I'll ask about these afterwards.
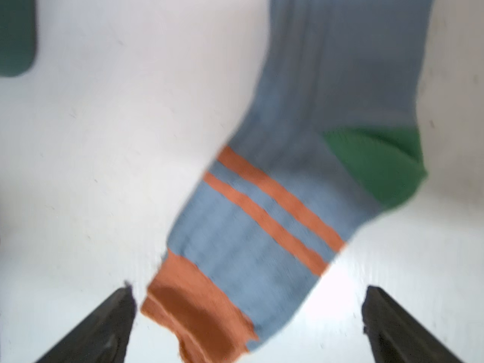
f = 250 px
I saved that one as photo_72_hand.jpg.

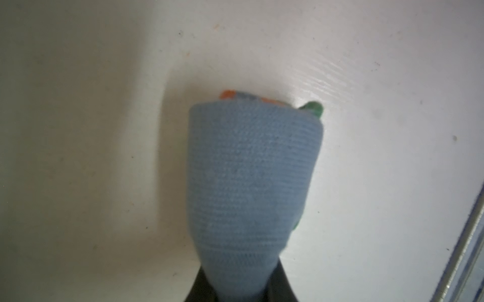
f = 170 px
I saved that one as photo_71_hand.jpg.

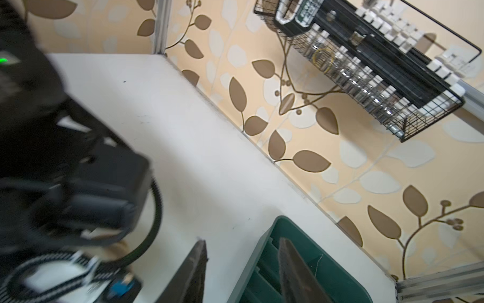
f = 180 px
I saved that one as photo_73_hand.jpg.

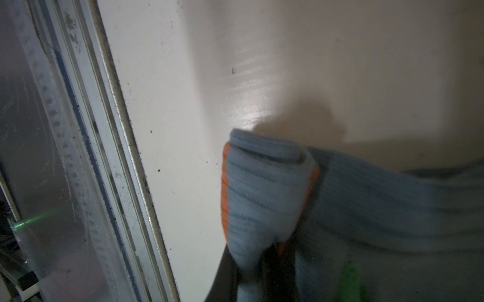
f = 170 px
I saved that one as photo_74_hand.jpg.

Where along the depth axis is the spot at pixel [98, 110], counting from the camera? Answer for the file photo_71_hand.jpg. 8.7 cm
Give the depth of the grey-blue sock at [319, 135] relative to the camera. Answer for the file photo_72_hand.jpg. 14.2 cm
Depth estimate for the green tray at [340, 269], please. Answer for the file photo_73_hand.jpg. 36.2 cm
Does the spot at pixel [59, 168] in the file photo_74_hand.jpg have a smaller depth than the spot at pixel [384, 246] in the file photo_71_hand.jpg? no
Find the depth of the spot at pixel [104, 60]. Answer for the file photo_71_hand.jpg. 8.4 cm
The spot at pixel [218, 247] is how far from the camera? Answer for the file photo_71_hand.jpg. 6.2 cm
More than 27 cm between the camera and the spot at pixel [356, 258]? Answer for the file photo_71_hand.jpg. no
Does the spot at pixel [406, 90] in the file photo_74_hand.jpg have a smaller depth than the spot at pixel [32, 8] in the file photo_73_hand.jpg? yes
